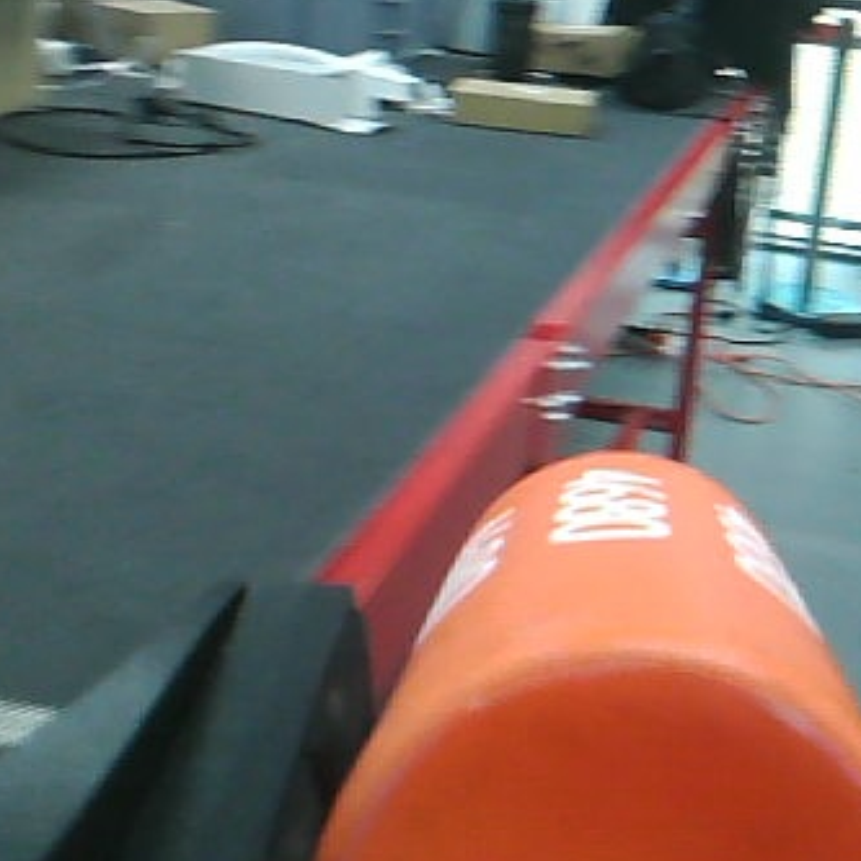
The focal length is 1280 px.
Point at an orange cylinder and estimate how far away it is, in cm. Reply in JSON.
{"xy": [621, 769], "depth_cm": 9.0}
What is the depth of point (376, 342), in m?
1.080
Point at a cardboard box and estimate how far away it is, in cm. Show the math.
Location: (484, 102)
Endpoints: (457, 99), (596, 115)
Span in pixels = sqrt((596 - 457)^2 + (115 - 99)^2) = 140 px
Physical span: about 21.9 cm
Depth = focal length * physical span / span in pixels = 1280 * 21.9 / 140 = 200.2 cm
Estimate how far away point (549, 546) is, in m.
0.117
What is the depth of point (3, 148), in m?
1.558
